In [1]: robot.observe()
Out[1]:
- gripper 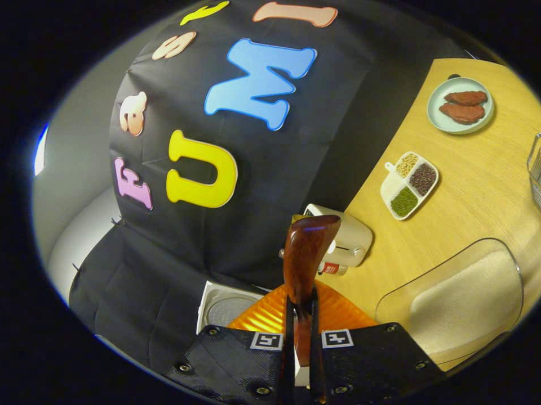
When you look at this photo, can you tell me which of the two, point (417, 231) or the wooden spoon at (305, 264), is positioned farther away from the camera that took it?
Point (417, 231)
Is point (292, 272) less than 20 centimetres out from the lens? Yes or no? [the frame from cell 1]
Yes
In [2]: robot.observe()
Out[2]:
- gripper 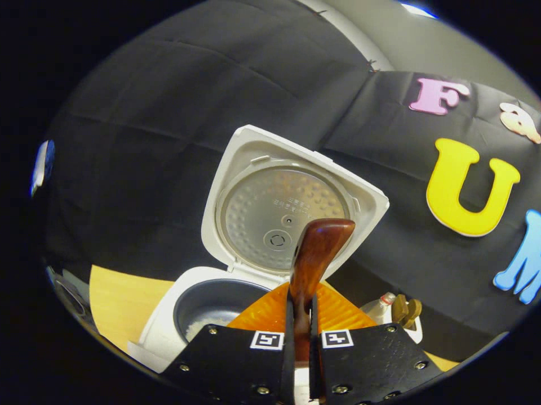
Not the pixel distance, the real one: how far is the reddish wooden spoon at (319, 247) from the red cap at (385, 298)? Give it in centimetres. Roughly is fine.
33 centimetres
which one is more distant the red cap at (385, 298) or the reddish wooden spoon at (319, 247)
The red cap
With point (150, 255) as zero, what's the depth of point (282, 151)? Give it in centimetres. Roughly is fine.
-56 centimetres
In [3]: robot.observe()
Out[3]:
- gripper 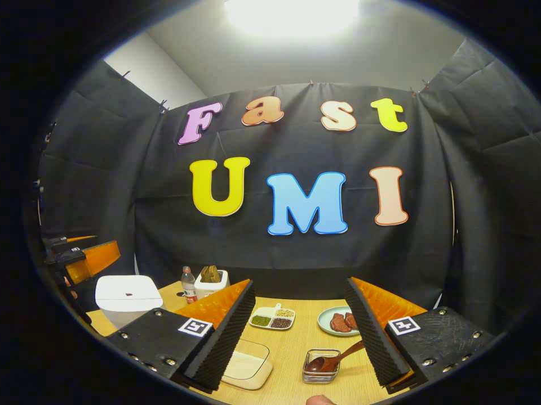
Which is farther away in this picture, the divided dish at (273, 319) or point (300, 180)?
Point (300, 180)
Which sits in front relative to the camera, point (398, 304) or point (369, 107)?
Point (398, 304)
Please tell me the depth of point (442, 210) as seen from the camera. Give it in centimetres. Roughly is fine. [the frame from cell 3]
58 centimetres
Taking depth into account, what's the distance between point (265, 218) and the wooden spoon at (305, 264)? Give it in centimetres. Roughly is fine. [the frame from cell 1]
64 centimetres
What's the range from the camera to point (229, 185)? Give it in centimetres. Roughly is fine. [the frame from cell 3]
86 centimetres
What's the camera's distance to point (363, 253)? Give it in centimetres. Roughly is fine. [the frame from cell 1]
42 centimetres
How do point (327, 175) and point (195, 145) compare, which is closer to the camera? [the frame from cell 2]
Point (327, 175)
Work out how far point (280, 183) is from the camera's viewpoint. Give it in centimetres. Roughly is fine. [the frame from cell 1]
64 centimetres
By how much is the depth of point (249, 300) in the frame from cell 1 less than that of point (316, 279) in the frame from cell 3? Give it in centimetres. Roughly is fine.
28 centimetres
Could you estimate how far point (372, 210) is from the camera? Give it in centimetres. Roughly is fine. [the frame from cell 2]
22 centimetres
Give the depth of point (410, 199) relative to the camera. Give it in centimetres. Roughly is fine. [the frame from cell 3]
66 centimetres
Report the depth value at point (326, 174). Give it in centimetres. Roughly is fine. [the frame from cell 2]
21 centimetres
